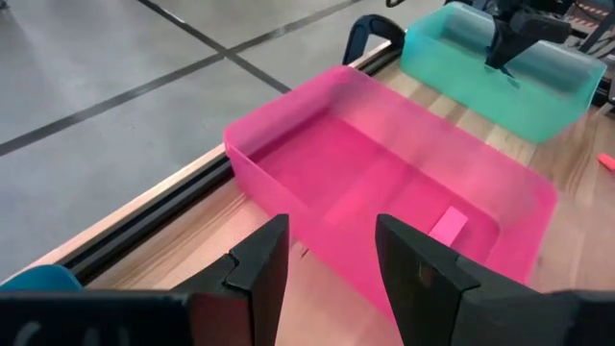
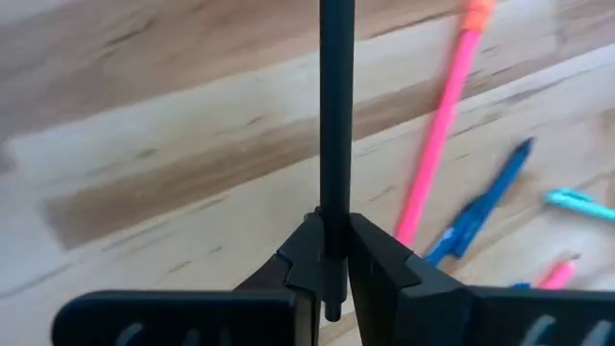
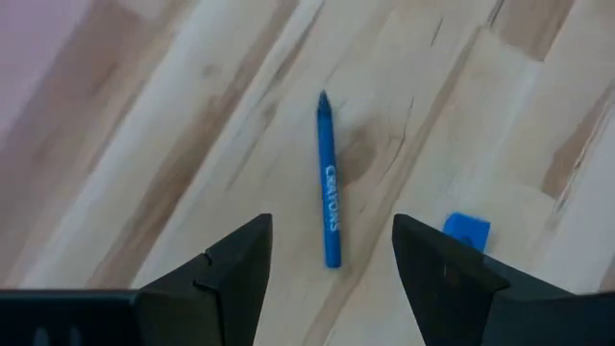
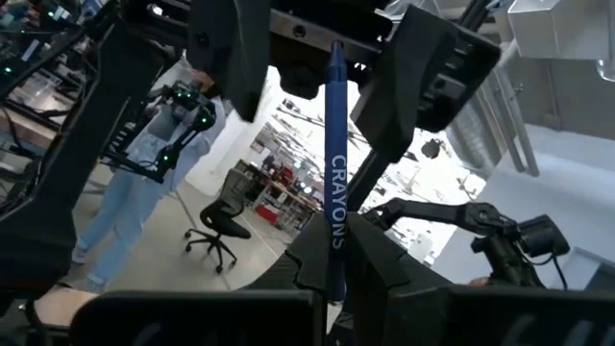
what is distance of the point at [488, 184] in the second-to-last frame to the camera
0.171 metres
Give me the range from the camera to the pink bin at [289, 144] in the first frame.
0.358 metres
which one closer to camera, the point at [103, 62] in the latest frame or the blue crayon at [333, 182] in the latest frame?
The blue crayon at [333, 182] in the latest frame
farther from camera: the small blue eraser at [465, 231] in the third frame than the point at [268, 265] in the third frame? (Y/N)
Y
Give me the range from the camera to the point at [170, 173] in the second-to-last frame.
0.157 metres
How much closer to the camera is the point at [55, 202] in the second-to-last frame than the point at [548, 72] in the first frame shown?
0.375 metres
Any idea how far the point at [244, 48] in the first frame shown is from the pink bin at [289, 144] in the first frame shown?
2.012 metres
